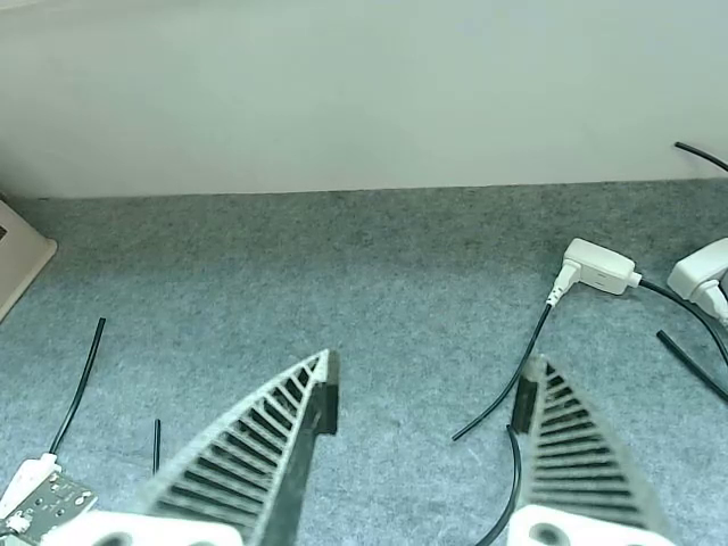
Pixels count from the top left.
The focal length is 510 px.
Tell me how far into the scene the pale wall at pixel column 342, row 80 sits, measured from the camera. Measure in inches.

I'd say 16.7 inches.

Can you estimate how far point column 561, row 414 is from point column 496, row 428? Measure in inches.

Roughly 10.9 inches.

Depth check: which is nearer the camera, point column 496, row 428 or point column 399, row 314?

Point column 496, row 428 is the nearer one.

Can you tell me whether point column 561, row 414 or point column 354, row 284 is closer to the camera?

Point column 561, row 414 is closer to the camera.

Find the depth of point column 112, row 474. Measure in inches.

Estimated at 16.4 inches.

